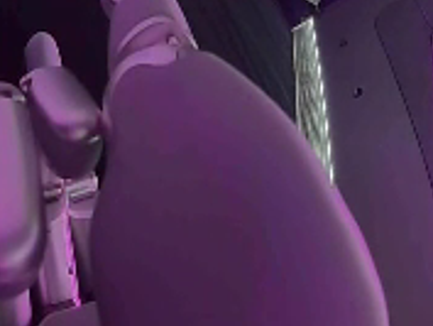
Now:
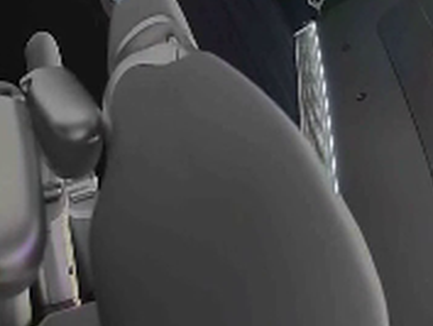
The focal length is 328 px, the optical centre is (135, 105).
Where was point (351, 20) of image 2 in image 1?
[348, 17]
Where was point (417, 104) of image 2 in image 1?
[413, 101]
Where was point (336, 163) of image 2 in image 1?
[333, 160]
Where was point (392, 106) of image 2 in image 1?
[389, 103]
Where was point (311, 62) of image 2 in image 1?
[309, 60]
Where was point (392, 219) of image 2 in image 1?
[387, 215]
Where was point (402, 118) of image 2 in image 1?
[398, 115]
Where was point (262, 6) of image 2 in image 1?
[260, 0]
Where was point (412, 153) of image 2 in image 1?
[408, 149]
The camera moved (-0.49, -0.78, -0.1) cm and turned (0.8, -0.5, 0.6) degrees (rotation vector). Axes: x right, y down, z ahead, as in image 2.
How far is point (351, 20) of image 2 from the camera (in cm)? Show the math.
Match in image 1: (348, 17)
Lens distortion: too large to triangulate
Depth by eye ≈ 212.5 cm
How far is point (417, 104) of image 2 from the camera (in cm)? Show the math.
Match in image 1: (413, 101)
Lens distortion: too large to triangulate
Depth by eye ≈ 134.2 cm
